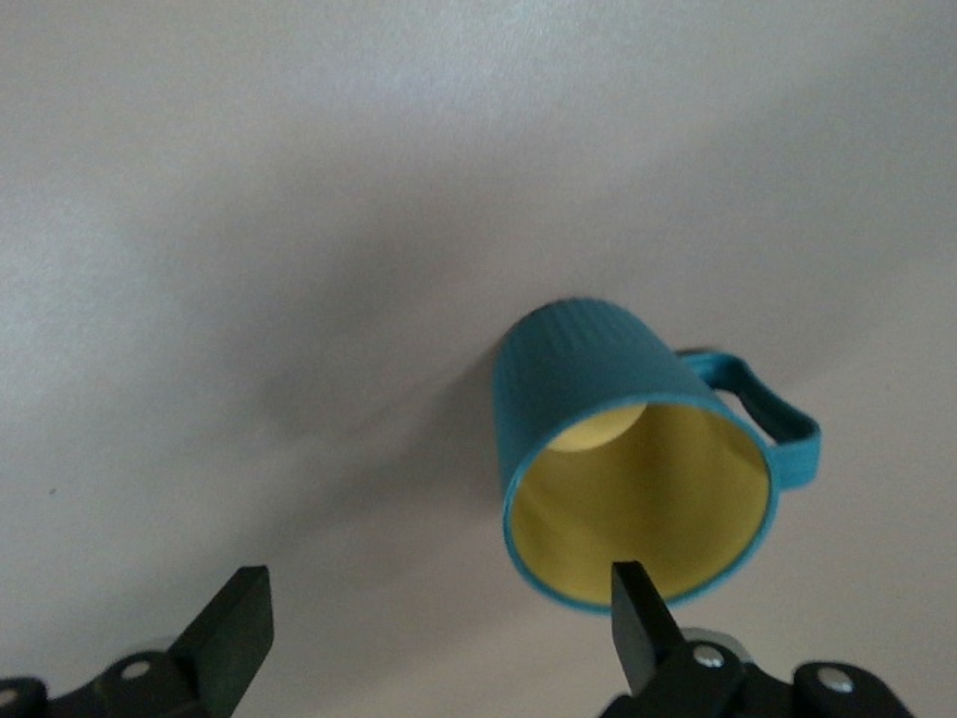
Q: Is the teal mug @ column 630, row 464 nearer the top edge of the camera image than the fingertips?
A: Yes.
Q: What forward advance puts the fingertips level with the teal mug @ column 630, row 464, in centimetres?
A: Around 9.0 cm forward.
